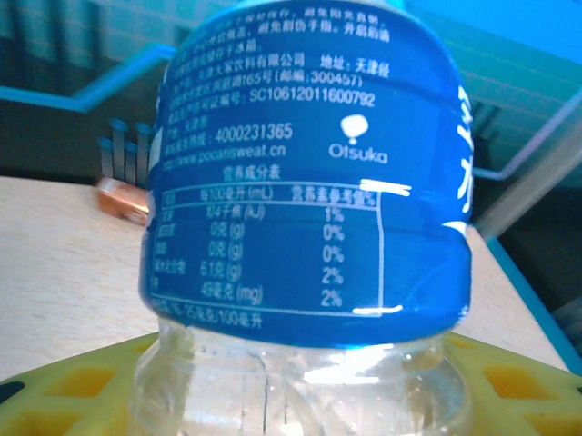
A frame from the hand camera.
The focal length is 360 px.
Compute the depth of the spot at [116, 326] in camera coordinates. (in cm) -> 46.4
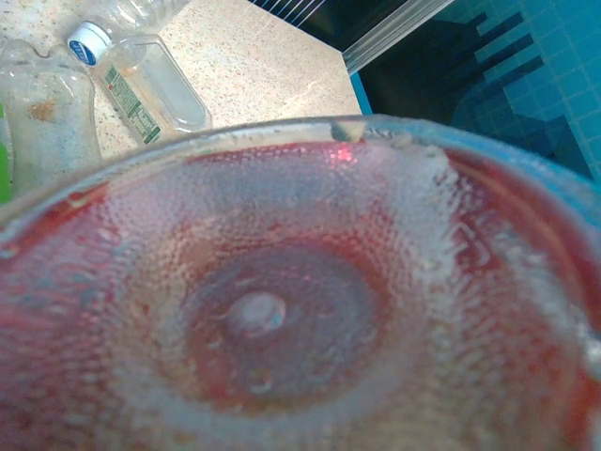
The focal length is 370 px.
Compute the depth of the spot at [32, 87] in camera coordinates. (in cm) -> 29.7
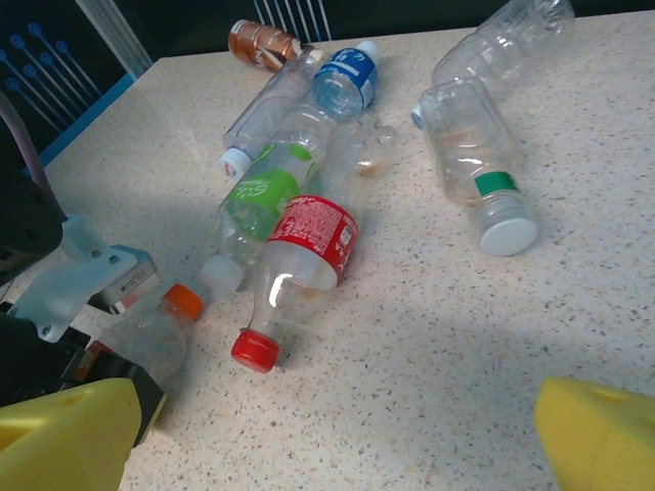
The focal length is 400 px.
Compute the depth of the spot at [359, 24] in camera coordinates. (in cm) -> 57.2
